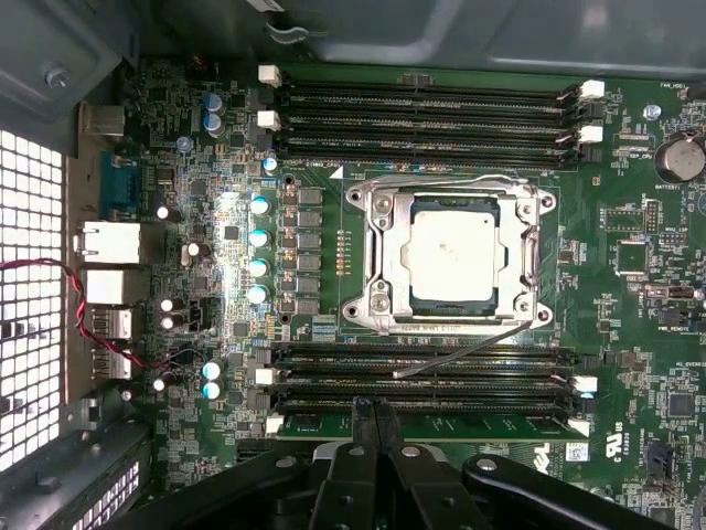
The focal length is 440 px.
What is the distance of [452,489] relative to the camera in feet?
0.301

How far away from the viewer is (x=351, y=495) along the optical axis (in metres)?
0.087

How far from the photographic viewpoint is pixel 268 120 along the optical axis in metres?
0.193

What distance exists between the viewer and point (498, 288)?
8.28 inches

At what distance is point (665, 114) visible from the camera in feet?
0.719

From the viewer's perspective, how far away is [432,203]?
0.699 ft

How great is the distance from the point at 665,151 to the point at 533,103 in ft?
0.230

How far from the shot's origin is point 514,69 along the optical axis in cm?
21.3

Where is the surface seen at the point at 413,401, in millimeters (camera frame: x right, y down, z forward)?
(31, 63, 214)

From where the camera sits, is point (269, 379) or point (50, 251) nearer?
point (50, 251)

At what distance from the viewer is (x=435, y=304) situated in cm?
21.4

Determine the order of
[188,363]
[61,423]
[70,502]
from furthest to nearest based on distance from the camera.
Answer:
[188,363]
[61,423]
[70,502]

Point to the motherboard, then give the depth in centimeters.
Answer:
[332, 277], 21.5 centimeters

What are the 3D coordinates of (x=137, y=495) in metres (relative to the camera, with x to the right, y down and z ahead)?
(-0.097, 0.101, 0.197)

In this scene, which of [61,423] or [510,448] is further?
[510,448]

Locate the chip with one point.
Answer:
(460, 257)

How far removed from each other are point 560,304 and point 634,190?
0.069 m

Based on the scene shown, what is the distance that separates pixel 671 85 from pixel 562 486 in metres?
0.221

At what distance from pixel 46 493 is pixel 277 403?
0.090 meters

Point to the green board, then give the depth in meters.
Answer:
(222,332), 0.213 meters
